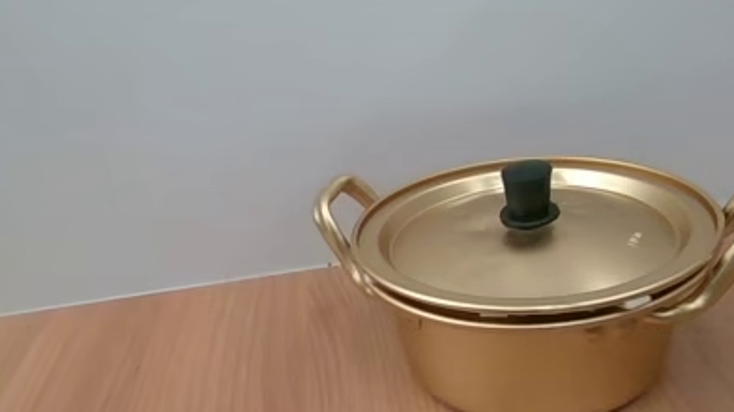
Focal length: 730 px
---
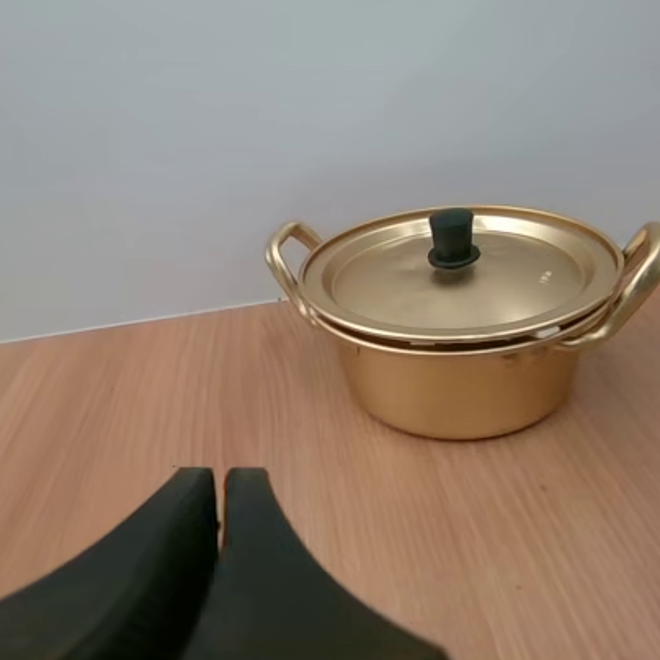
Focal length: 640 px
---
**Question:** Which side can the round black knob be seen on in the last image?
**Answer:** Right

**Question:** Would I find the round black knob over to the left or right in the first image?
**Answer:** Right

